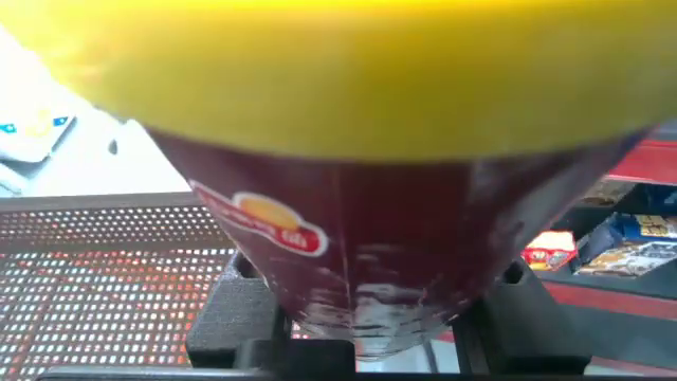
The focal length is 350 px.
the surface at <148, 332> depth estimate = 38 centimeters
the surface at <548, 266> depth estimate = 66 centimeters
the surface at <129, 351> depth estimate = 37 centimeters
